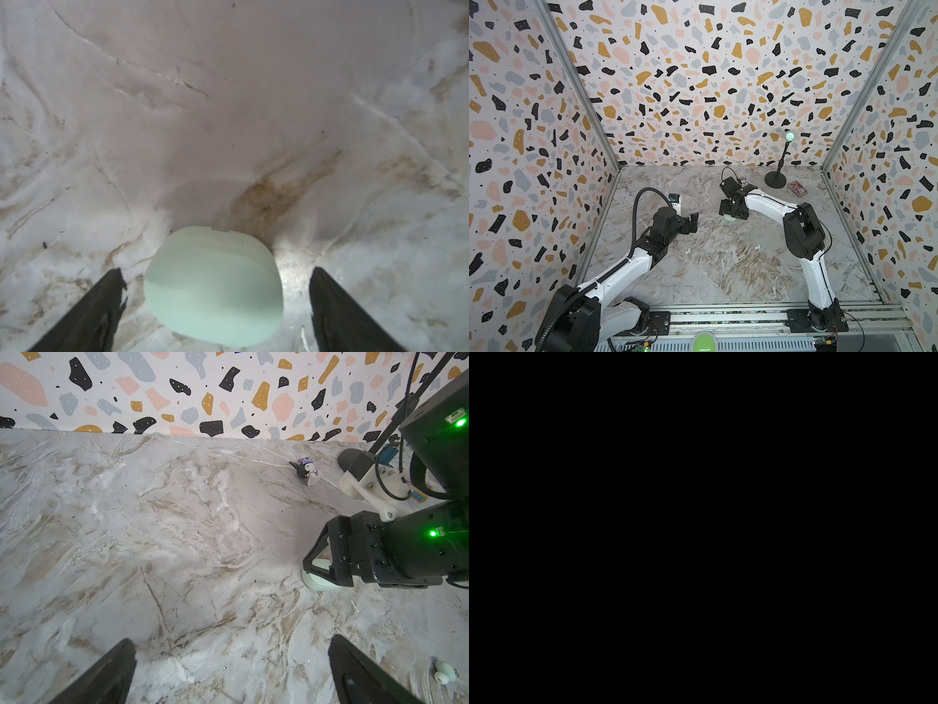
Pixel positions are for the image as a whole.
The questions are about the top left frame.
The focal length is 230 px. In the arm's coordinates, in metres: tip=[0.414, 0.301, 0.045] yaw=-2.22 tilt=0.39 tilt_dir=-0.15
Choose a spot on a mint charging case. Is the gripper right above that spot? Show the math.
Mint charging case: at (213, 299)
Going straight down, the gripper lands at: (214, 281)
Gap right in the picture ≈ 0.001 m
Gap up in the picture ≈ -0.003 m
Picture right, in the arm's axes = (cos(yaw), sin(yaw)) = (cos(-2.22), sin(-2.22)) = (-0.605, -0.797)
Picture up, in the arm's axes = (-sin(yaw), cos(yaw)) = (0.797, -0.605)
Move = gap right × picture right + gap up × picture up = 0.001 × (-0.605, -0.797) + (-0.003) × (0.797, -0.605) = (-0.003, 0.001) m
Target = tip + move = (0.414, 0.301) + (-0.003, 0.001) = (0.411, 0.302) m
Distance to move = √((-0.003)² + 0.001²) = 0.003 m
Lined up (within 0.02 m)? 0.003 < 0.02, so yes
